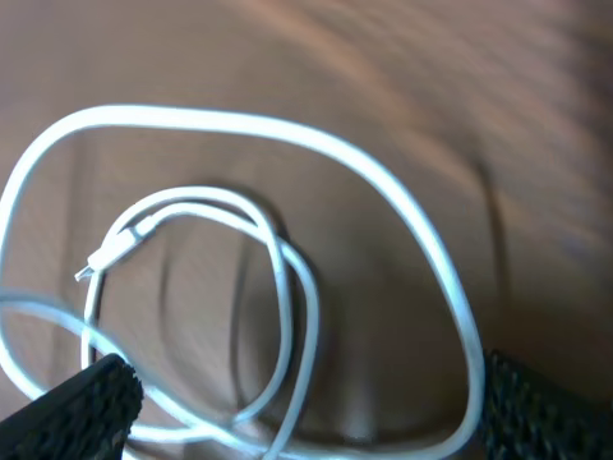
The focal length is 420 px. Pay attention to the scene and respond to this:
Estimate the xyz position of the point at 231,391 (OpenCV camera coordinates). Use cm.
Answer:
(-2.3, 4.9, 12.6)

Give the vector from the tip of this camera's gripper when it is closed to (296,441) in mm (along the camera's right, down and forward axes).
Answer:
(-1, 25, 20)

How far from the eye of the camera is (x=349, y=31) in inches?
5.32

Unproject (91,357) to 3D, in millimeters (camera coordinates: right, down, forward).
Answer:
(-78, 46, 148)

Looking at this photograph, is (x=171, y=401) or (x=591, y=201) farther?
(x=171, y=401)

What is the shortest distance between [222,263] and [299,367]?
1.64 inches

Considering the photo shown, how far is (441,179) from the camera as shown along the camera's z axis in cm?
11.5

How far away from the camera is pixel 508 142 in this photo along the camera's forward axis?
0.361 feet

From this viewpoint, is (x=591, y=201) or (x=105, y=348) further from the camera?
(x=105, y=348)

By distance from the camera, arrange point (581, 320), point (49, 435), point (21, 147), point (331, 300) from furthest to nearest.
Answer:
point (21, 147), point (331, 300), point (581, 320), point (49, 435)

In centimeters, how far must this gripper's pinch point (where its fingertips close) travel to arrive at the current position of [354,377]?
2.5

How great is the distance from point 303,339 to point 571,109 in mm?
94

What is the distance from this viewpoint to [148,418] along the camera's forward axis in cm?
13.5

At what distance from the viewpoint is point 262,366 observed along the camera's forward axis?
124 millimetres

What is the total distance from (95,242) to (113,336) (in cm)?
3.8

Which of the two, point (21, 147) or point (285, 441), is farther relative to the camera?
point (21, 147)

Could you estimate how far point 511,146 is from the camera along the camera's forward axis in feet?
0.36

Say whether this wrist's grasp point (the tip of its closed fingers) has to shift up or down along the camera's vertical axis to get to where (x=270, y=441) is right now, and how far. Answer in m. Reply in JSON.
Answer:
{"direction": "down", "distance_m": 0.027}

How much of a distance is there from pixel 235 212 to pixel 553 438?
10.4 cm

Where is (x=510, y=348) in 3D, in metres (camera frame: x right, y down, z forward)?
(0.050, 0.029, 0.101)

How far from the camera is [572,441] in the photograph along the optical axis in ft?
0.20

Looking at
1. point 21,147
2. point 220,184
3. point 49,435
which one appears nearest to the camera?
point 49,435

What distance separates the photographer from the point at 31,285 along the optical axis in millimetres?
169

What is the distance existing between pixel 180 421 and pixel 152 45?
14.4 centimetres

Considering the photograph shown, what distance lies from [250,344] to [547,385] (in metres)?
0.08

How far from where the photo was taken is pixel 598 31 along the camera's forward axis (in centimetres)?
10.7

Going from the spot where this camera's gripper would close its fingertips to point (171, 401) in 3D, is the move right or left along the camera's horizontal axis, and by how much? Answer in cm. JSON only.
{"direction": "left", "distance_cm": 4.1}
